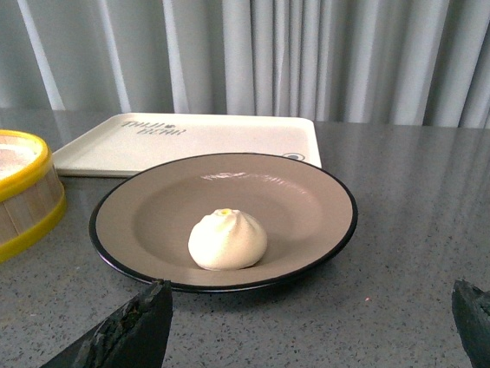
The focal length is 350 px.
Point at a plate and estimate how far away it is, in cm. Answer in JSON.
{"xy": [142, 223], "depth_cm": 31.4}
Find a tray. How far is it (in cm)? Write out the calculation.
Pixel: (129, 143)
Endpoints: (62, 148), (315, 135)
Span in pixels = √((315 − 62)² + (148 − 135)²) = 253 px
Physical span ≈ 41.0 cm
Depth = focal length × physical span / span in pixels = 350 × 41.0 / 253 = 56.7 cm
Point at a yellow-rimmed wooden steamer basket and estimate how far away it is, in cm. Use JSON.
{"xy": [32, 201], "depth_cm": 32.6}
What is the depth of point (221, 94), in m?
0.72
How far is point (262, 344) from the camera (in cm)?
23.4
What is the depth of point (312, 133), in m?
0.60
